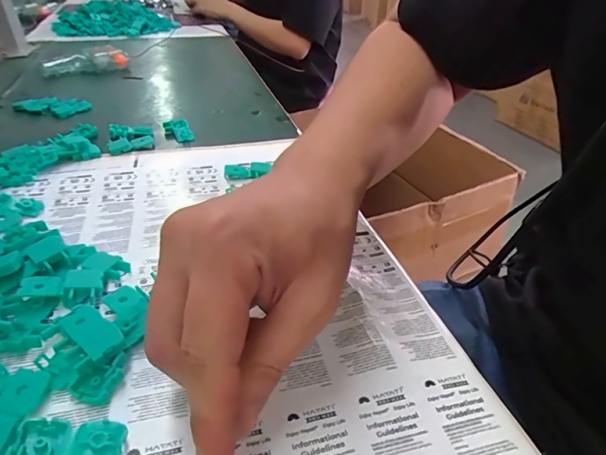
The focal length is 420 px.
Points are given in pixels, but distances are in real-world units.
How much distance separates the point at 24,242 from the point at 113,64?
470 mm

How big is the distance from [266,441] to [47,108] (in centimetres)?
48.5

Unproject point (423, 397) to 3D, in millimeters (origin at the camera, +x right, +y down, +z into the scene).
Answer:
(58, 82, 204)

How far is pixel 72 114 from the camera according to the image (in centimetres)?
49.9

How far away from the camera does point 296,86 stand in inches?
41.86

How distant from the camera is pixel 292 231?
166 millimetres

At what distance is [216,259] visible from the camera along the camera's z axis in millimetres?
149

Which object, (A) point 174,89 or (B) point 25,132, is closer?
(B) point 25,132

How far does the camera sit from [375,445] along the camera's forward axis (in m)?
0.18

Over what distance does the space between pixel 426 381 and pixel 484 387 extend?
29mm

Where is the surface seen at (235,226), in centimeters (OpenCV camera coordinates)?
(-2.4, 0.0, 15.2)

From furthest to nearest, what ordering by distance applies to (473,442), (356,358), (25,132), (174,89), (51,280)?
(174,89) > (25,132) > (51,280) > (356,358) > (473,442)

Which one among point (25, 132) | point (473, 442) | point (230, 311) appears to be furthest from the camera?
point (25, 132)

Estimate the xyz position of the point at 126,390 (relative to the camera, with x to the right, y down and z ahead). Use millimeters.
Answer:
(-86, 79, 204)

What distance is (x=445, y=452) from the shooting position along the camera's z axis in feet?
0.60

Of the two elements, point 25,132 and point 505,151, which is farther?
point 505,151

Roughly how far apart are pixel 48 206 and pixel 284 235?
0.26m

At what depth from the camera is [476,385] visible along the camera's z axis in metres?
0.21

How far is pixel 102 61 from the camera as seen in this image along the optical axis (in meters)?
0.64

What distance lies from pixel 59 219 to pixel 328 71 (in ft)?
3.20

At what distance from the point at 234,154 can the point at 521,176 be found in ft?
1.83

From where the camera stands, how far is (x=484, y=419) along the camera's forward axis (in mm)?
196

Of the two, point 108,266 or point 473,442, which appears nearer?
point 473,442
